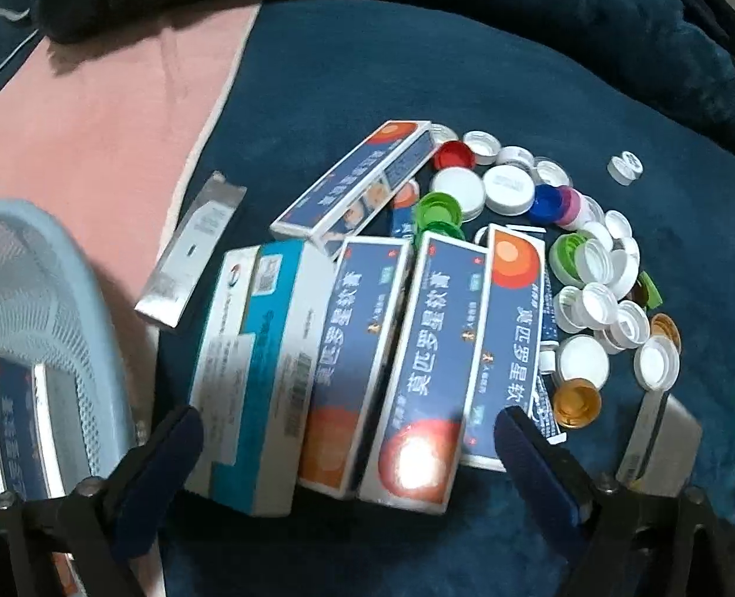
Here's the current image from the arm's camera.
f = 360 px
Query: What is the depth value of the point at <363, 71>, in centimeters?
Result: 29.9 cm
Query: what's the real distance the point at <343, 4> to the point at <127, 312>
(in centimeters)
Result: 45.0 cm
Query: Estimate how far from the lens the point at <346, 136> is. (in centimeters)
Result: 26.2 cm
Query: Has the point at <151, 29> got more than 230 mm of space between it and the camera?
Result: yes
